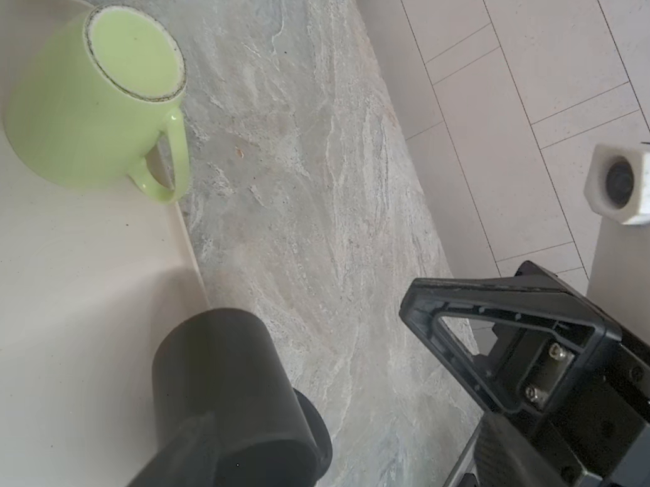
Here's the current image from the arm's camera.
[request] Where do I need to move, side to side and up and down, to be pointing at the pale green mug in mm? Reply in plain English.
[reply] Move 130 millimeters to the left and 32 millimeters up.
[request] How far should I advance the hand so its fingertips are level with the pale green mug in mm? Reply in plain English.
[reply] 163 millimeters forward.
